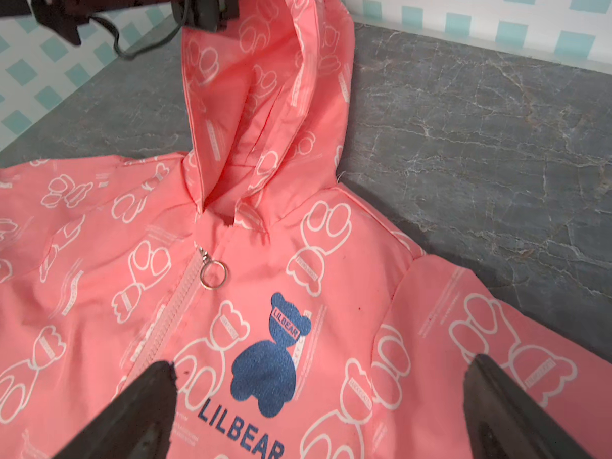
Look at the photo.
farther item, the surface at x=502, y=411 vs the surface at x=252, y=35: the surface at x=252, y=35
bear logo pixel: x=268, y=363
